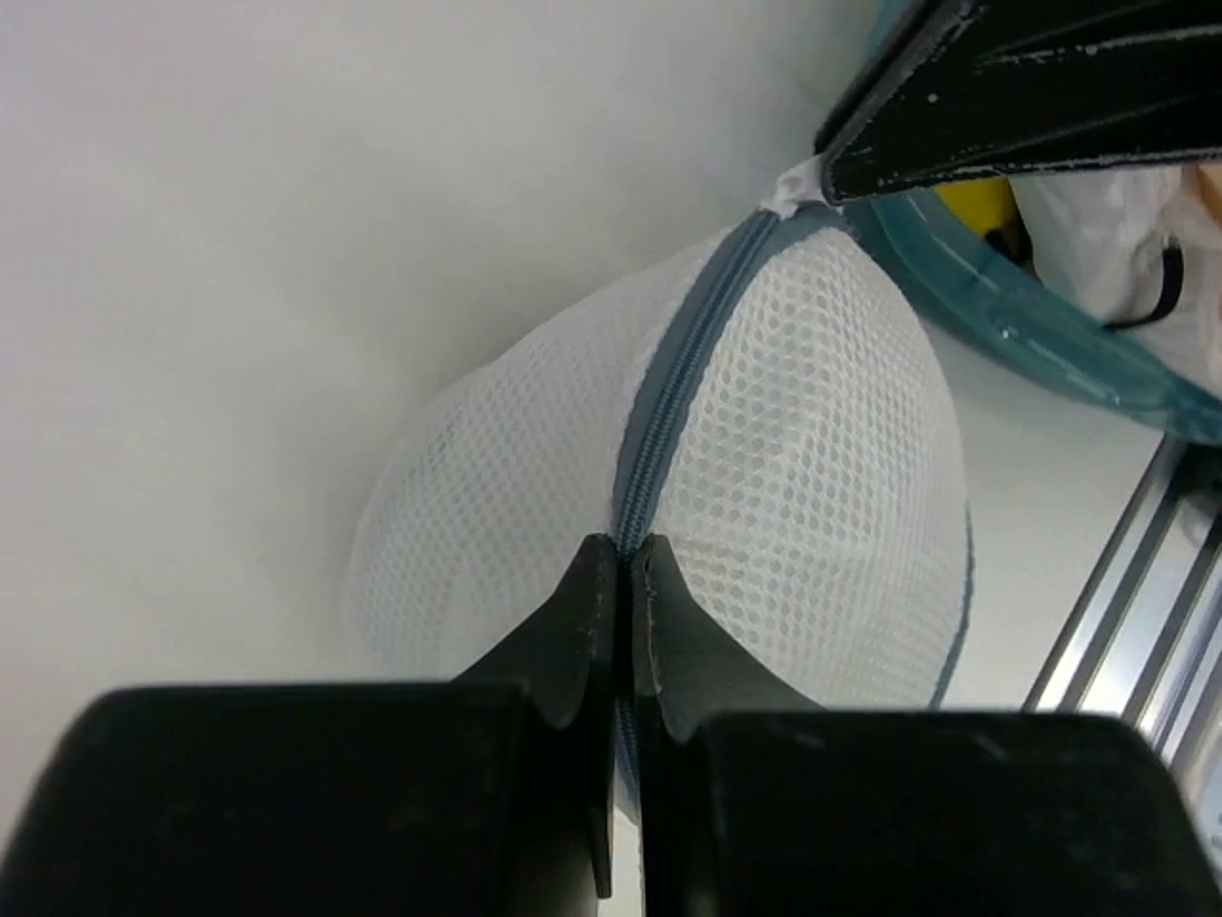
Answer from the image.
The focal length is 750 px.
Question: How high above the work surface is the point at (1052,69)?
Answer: About 199 mm.

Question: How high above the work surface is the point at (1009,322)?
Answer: About 72 mm.

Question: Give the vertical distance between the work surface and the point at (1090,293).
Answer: About 93 mm.

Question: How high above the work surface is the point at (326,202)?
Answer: About 0 mm.

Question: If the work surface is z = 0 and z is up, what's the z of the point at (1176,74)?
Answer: About 204 mm.

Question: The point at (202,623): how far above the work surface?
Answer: About 0 mm.

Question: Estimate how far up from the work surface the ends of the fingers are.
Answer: About 156 mm.

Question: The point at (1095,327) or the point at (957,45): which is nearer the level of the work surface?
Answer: The point at (1095,327).

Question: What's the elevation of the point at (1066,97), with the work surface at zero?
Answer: About 195 mm.

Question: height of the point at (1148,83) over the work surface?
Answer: About 201 mm.

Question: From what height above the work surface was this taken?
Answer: About 303 mm.

